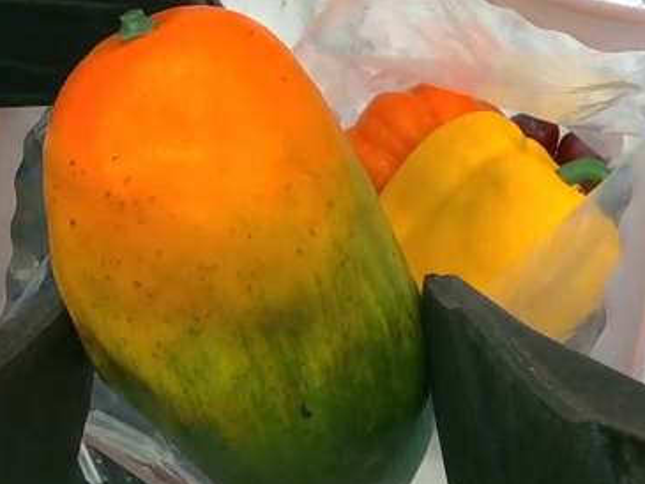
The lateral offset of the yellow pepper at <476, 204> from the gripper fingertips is 0.059 meters to the right.
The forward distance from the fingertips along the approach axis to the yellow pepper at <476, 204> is 0.051 meters.
